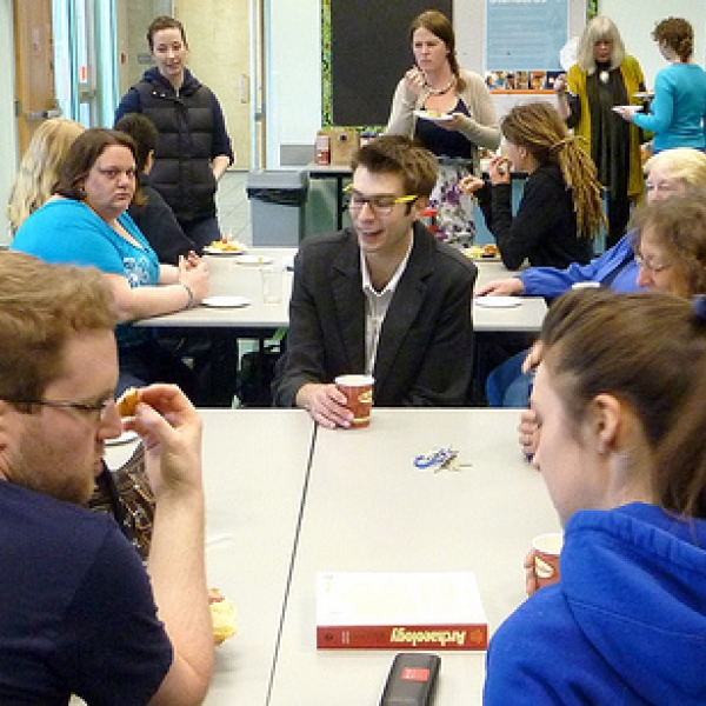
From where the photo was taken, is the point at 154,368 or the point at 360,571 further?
the point at 154,368

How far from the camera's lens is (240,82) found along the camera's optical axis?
1460 centimetres

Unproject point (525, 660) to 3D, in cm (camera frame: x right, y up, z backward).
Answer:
(17, -31, -112)

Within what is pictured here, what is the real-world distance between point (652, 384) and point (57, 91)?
8561 mm

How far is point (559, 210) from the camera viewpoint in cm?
451

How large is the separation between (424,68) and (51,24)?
13.9ft

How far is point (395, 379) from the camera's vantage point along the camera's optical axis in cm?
317

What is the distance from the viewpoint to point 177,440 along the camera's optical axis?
69.5 inches

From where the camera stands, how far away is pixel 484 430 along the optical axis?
105 inches

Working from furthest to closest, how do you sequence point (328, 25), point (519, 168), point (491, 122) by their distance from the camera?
point (328, 25) → point (491, 122) → point (519, 168)

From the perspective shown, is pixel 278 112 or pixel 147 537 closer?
pixel 147 537

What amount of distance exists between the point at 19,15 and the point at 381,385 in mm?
5743

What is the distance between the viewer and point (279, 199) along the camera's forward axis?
7.95m

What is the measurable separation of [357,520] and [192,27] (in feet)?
43.7

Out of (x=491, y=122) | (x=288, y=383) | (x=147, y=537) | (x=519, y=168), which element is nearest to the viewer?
(x=147, y=537)

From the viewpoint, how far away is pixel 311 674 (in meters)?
1.58

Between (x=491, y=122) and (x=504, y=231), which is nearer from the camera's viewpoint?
(x=504, y=231)

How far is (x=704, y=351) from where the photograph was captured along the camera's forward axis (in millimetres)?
1201

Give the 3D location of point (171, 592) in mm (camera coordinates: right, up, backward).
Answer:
(-253, -333, -1571)

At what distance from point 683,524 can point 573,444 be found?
0.60ft

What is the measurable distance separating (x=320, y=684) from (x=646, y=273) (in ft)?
5.22

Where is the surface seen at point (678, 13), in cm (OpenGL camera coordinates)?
(256, 267, -888)

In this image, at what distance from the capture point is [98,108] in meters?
11.0
